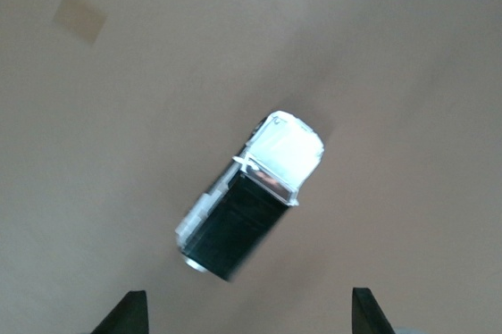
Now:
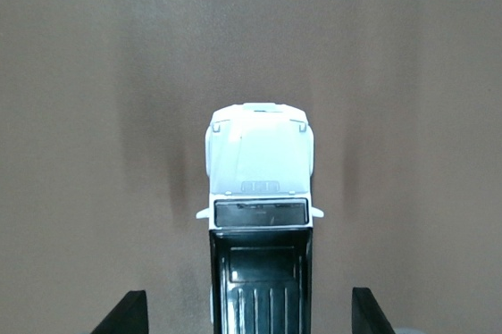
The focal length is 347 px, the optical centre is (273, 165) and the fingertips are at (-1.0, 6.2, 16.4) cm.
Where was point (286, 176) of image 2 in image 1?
[291, 172]
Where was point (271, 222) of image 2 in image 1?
[271, 188]
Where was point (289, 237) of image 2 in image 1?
[275, 202]
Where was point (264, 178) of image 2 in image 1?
[280, 164]
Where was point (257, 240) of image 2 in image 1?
[259, 192]
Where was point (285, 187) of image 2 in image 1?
[288, 177]
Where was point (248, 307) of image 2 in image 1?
[228, 225]
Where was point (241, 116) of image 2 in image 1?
[292, 124]
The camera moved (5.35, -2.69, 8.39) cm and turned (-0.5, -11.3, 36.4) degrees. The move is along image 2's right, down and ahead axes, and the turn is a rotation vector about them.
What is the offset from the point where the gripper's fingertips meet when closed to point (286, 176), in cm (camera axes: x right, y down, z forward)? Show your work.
Match in image 1: (291, 172)
Lens distortion: small
With the camera's turn undone = (291, 172) rotated by (0.5, 11.3, -36.4) degrees = (356, 135)
Disparity in x = 356 - 286 = 70 px
Pixels from centre = 356 - 273 = 83 px
Depth = (focal length * move right - pixels from centre * move ahead) / disparity = (347 * 5.35 - 83 * 8.39) / 70 = (1856.45 - 696.37) / 70 = 1160.08 / 70 = 16.6 cm
Right of the camera = (x - centre x) * depth / focal length = (286 - 273) * 16.6 / 347 = 0.6 cm
Down from the camera = (y - centre y) * depth / focal length = (176 - 165) * 16.6 / 347 = 0.5 cm
Offset = (right, down, depth) - fingertips = (0.6, 0.5, 16.6) - (-1.0, 6.2, 16.4) = (1.6, -5.7, 0.2) cm
Between the fingers? no
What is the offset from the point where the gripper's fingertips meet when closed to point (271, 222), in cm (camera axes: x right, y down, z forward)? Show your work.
Match in image 1: (271, 188)
Lens distortion: small
With the camera's turn undone = (271, 188) rotated by (0.5, 11.3, -36.4) degrees = (349, 161)
Disparity in x = 349 - 271 = 78 px
Pixels from centre = 349 - 273 = 76 px
Depth = (focal length * move right - pixels from centre * move ahead) / disparity = (347 * 5.35 - 76 * 8.39) / 78 = (1856.45 - 637.64) / 78 = 1218.81 / 78 = 15.6 cm
Right of the camera = (x - centre x) * depth / focal length = (271 - 273) * 15.6 / 347 = -0.1 cm
Down from the camera = (y - centre y) * depth / focal length = (222 - 165) * 15.6 / 347 = 2.6 cm
Offset = (right, down, depth) - fingertips = (-0.1, 2.6, 15.6) - (-1.0, 6.2, 16.4) = (0.9, -3.6, -0.8) cm
Between the fingers? no
